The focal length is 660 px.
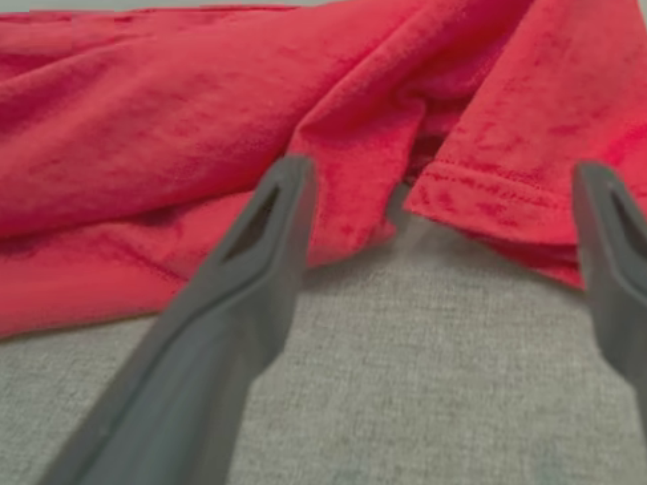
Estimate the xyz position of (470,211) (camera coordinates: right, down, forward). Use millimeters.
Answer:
(42, -9, 183)

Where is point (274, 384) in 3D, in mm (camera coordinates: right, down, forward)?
(-13, 38, 191)

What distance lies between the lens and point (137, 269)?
0.217m

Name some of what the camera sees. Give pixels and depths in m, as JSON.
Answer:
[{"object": "garment", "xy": [134, 97], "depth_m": 0.211}]

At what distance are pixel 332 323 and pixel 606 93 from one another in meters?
0.109

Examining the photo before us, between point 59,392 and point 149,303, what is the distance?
0.109 ft

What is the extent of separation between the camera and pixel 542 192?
0.590ft

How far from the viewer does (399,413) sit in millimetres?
176

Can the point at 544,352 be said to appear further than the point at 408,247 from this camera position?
No

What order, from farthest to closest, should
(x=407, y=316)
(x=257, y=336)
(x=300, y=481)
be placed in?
(x=407, y=316)
(x=300, y=481)
(x=257, y=336)

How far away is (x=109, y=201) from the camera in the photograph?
0.722 ft

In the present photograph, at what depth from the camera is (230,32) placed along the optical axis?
0.212 meters

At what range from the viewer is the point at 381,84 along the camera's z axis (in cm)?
19.2

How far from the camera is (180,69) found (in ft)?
0.683

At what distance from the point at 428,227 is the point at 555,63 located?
0.068 meters

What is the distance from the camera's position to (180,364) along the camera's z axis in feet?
0.252

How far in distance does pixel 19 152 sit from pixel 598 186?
0.619ft

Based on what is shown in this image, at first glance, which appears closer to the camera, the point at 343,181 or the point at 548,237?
the point at 548,237
